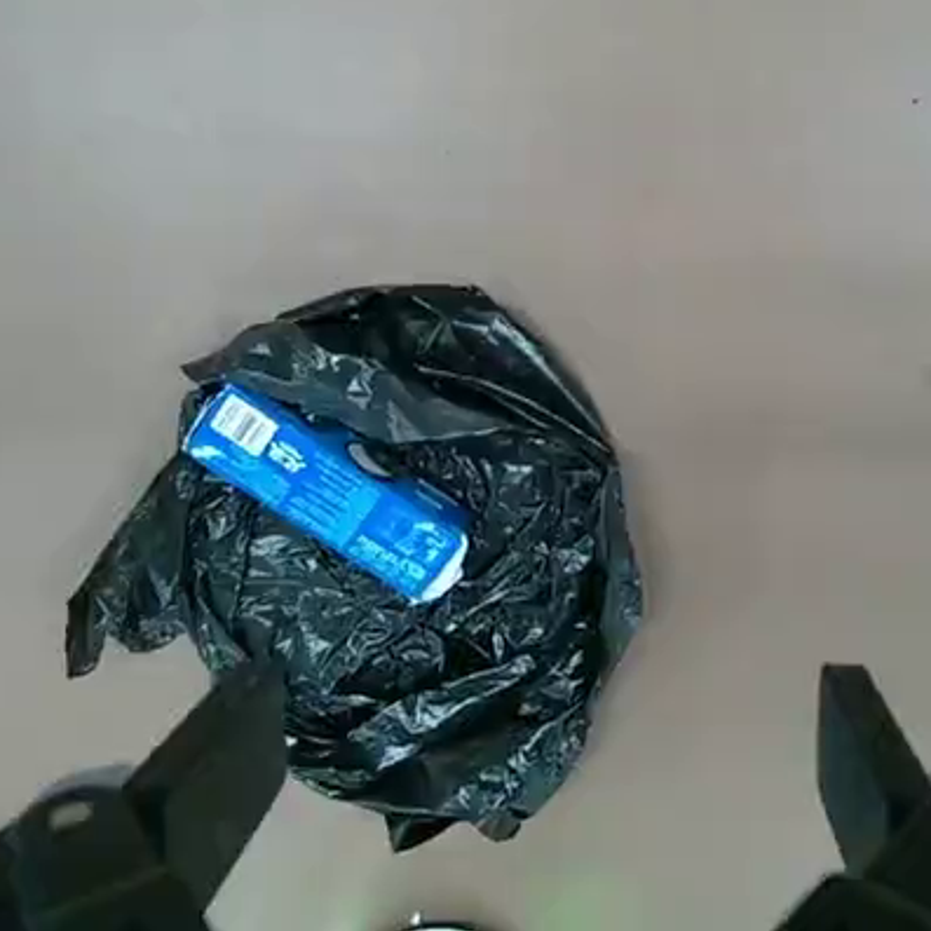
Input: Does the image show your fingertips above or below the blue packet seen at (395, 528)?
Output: Below
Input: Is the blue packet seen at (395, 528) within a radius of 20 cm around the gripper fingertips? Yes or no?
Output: No
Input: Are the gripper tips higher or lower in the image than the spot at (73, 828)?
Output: Higher
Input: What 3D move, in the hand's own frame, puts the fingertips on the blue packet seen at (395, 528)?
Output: 13.1 cm to the left, 9.4 cm down, 40.8 cm forward
